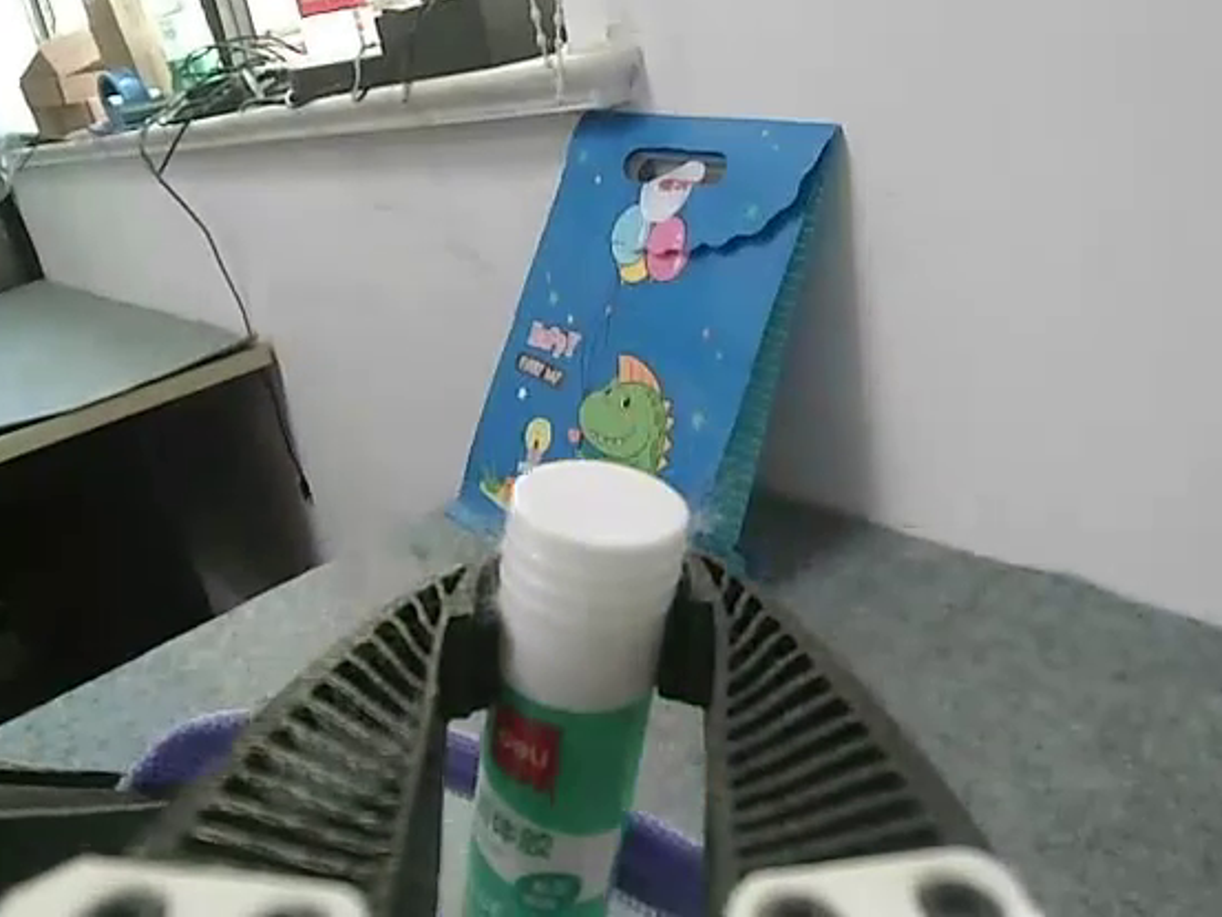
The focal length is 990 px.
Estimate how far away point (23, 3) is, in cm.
196.6
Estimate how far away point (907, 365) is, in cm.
50.3
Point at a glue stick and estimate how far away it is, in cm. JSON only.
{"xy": [593, 535], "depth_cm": 10.7}
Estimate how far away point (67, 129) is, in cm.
141.5
